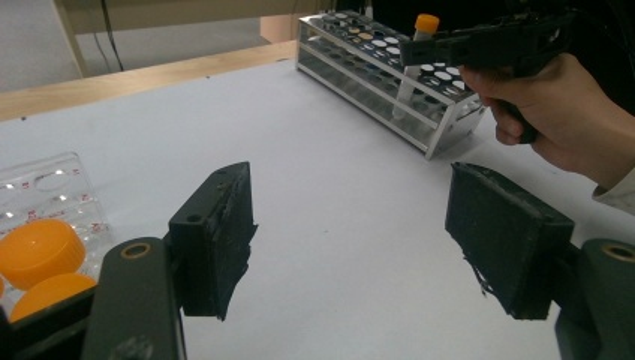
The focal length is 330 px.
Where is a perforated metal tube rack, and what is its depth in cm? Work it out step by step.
Location: (346, 45)
Opposite edges: (303, 18), (469, 133)
Size in pixels = sqrt((469 - 303)**2 + (133 - 18)**2) = 202 px
Physical size ~ 25.9 cm
Distance = focal length * physical size / size in pixels = 330 * 25.9 / 202 = 42.3 cm
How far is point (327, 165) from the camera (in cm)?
33.3
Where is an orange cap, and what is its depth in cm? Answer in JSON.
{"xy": [42, 251], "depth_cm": 9.9}
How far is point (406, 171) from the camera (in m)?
0.341
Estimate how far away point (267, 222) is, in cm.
27.2
